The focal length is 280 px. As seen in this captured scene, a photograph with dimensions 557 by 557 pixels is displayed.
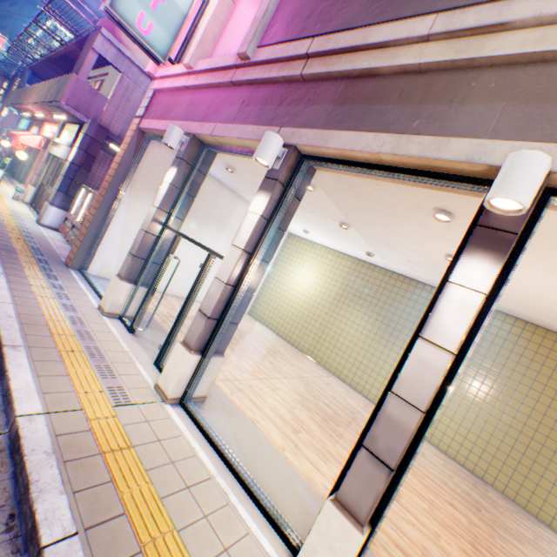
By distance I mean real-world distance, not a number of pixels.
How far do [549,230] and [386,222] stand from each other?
2.65 m

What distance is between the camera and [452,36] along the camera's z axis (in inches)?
116

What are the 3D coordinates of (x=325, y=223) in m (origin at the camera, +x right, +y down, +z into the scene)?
(1.40, -1.63, 8.20)

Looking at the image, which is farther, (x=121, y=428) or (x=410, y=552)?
(x=410, y=552)

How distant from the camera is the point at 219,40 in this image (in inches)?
242

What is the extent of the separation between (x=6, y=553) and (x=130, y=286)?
15.1ft

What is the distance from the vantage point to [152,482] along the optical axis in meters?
2.84

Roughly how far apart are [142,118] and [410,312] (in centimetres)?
1000

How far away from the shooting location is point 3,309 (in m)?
4.39

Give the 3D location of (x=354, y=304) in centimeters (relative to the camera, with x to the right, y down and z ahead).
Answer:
(291, 98, 1064)

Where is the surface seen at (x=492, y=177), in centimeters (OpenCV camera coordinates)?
(207, -98, 270)

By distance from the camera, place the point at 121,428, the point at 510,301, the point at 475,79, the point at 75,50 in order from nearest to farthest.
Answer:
1. the point at 475,79
2. the point at 121,428
3. the point at 510,301
4. the point at 75,50

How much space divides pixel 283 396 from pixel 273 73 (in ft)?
20.8

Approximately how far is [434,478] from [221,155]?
8869mm

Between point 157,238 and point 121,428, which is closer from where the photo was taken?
point 121,428

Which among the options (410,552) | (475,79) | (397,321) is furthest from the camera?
(397,321)

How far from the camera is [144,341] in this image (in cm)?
566

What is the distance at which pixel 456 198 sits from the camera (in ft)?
11.9

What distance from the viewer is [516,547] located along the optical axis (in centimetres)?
503

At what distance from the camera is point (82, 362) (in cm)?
409

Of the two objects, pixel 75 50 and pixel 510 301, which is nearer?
pixel 510 301

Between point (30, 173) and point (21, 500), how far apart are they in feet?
71.5

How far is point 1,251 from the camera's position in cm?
649
